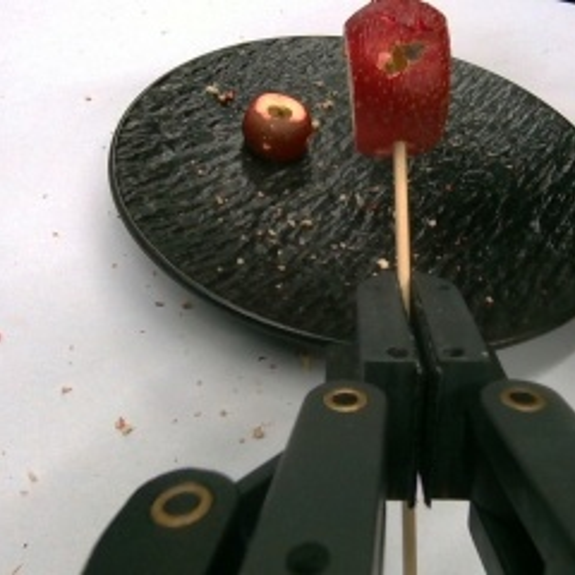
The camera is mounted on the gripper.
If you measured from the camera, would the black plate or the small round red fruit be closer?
the black plate

